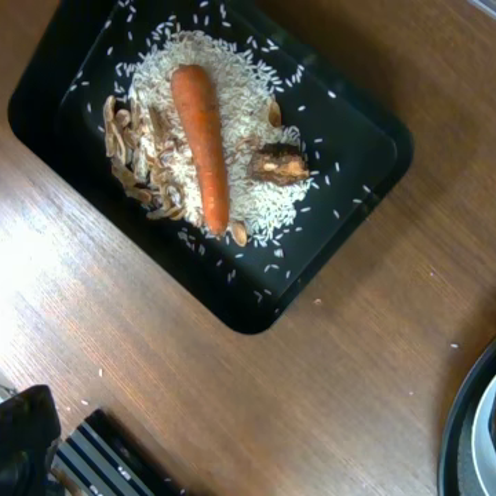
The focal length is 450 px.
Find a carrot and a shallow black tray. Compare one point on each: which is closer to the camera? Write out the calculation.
Carrot: at (192, 88), depth ≈ 31.8 cm
Shallow black tray: at (70, 80), depth ≈ 37.2 cm
Depths: 31.8 < 37.2
Answer: carrot
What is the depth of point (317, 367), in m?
0.364
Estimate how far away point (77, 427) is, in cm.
41.4
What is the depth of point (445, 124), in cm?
31.1
